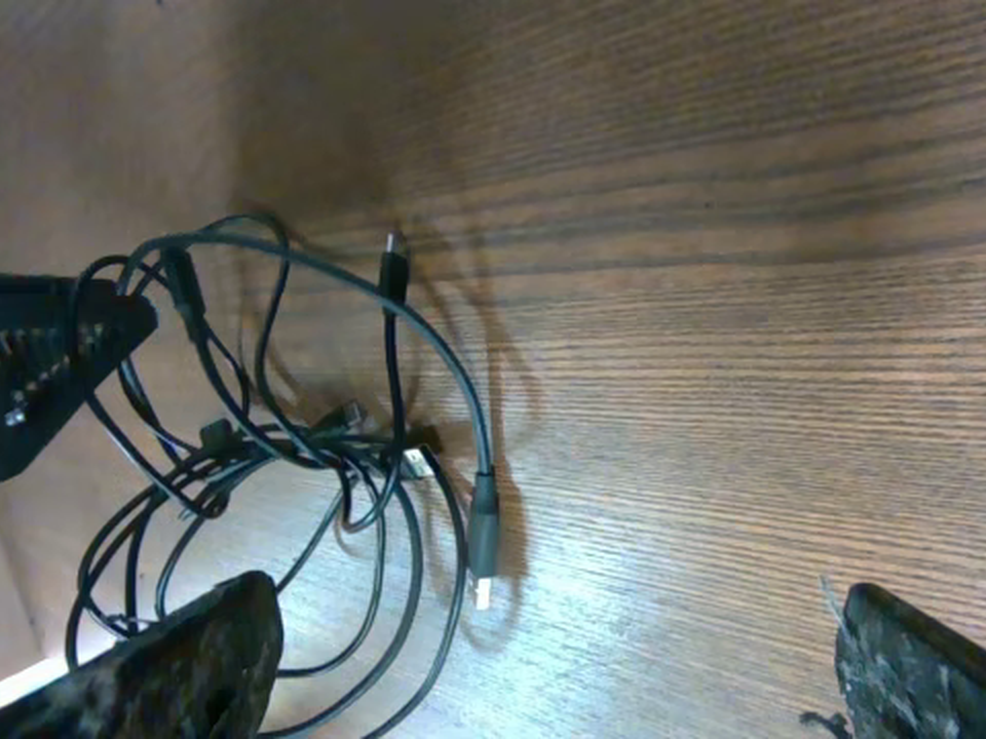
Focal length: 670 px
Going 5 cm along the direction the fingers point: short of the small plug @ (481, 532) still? yes
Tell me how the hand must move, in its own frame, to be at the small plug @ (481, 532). Shift 31 mm left, 82 mm down and 121 mm forward.
